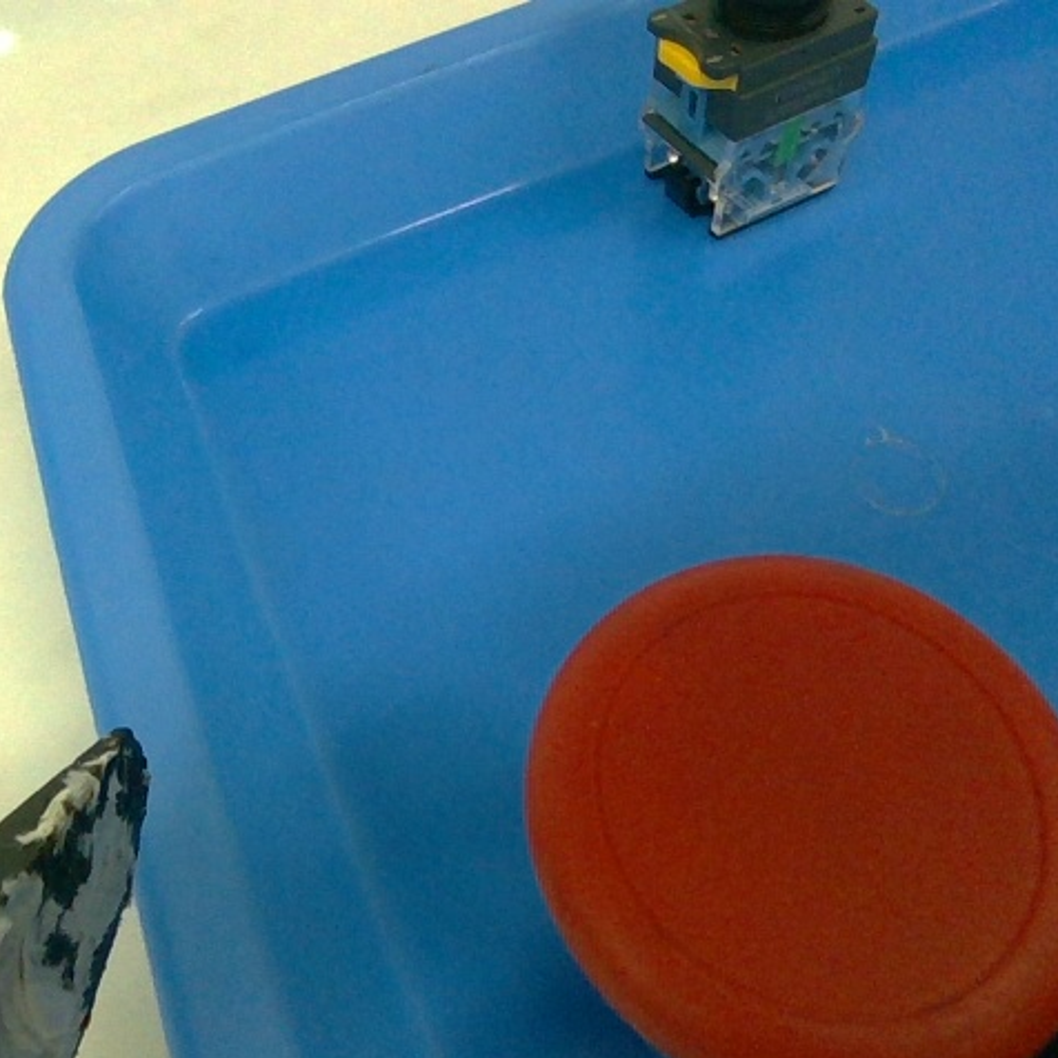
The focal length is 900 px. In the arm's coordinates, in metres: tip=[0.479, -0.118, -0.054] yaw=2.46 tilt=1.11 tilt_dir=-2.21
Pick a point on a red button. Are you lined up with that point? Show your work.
Red button: at (814, 812)
Where the gripper would land if lowered vertically: (522, 840)
Gap right in the picture ≈ 0.021 m
Gap up in the picture ≈ -0.016 m (as if seen from straight overhead; perspective puts the point's pixel above the landing spot)
Picture right, in the arm's axes = (cos(yaw), sin(yaw)) = (cos(2.46), sin(2.46)) = (-0.777, 0.630)
Picture up, in the arm's axes = (-sin(yaw), cos(yaw)) = (-0.630, -0.777)
Move = gap right · picture right + gap up · picture up = 0.021 · (-0.777, 0.630) + (-0.016) · (-0.630, -0.777) = (-0.006, 0.026) m
Target = tip + move = (0.479, -0.118) + (-0.006, 0.026) = (0.473, -0.092) m
Length of the move = √((-0.006)² + 0.026²) = 0.027 m
Lined up (within 0.02 m)? 0.027 ≥ 0.02, so no
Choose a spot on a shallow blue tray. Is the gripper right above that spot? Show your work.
Shallow blue tray: at (394, 383)
Where the gripper would land if lowered vertically: (522, 840)
Gap right in the picture ≈ -0.020 m
Gap up in the picture ≈ 0.092 m
Picture right, in the arm's axes = (cos(yaw), sin(yaw)) = (cos(2.46), sin(2.46)) = (-0.777, 0.630)
Picture up, in the arm's axes = (-sin(yaw), cos(yaw)) = (-0.630, -0.777)
Move = gap right · picture right + gap up · picture up = -0.020 · (-0.777, 0.630) + 0.092 · (-0.630, -0.777) = (-0.042, -0.084) m
Target = tip + move = (0.479, -0.118) + (-0.042, -0.084) = (0.437, -0.202) m
Length of the move = √((-0.042)² + (-0.084)²) = 0.094 m
Lined up (within 0.02 m)? 0.094 ≥ 0.02, so no
